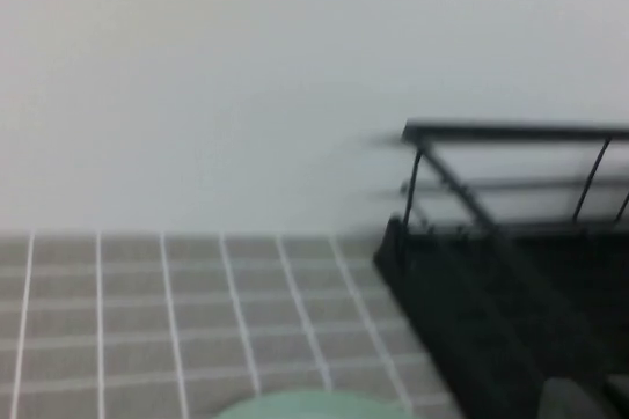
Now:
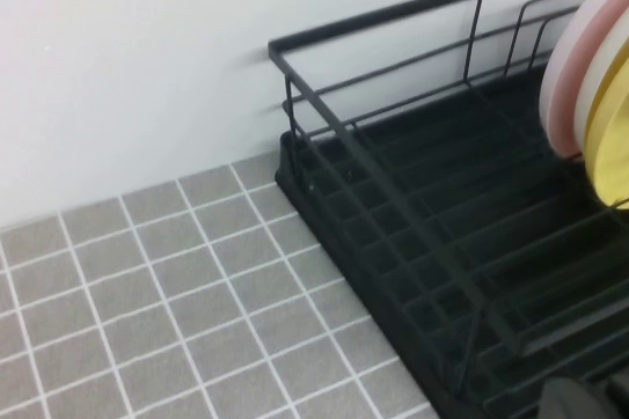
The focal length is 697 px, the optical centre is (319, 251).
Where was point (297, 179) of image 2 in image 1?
[398, 259]
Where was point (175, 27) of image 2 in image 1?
[329, 82]
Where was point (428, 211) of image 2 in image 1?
[523, 322]
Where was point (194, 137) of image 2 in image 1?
[308, 197]
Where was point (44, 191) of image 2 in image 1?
[158, 207]
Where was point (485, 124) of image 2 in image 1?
[589, 265]
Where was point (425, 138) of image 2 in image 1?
[527, 261]
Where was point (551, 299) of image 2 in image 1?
out of view
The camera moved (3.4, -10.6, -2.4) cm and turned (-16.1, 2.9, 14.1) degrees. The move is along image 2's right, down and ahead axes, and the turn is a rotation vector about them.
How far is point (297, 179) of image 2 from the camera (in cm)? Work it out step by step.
Match in image 1: (398, 259)
Lens distortion: small
With the camera's turn undone = (398, 259) rotated by (16.1, -2.9, -14.1) degrees = (340, 45)
Shift in y = 45 - 179 = -134 px
Pixels from centre = 45 - 251 = -206 px
Depth = (focal length × move down - pixels from centre × move ahead) / shift = (697 × (-10.6) - (-206) × (-2.4)) / (-134) = (-7388.2 - 494.4) / (-134) = -7882.6 / (-134) = 58.8 cm
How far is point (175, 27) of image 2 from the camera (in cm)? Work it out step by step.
Match in image 1: (329, 82)
Lens distortion: small
With the camera's turn undone = (329, 82) rotated by (16.1, -2.9, -14.1) degrees = (220, -138)
Shift in y = -138 - 27 = -165 px
Pixels from centre = -138 - 251 = -389 px
Depth = (focal length × move down - pixels from centre × move ahead) / shift = (697 × (-10.6) - (-389) × (-2.4)) / (-165) = (-7388.2 - 933.6) / (-165) = -8321.8 / (-165) = 50.4 cm
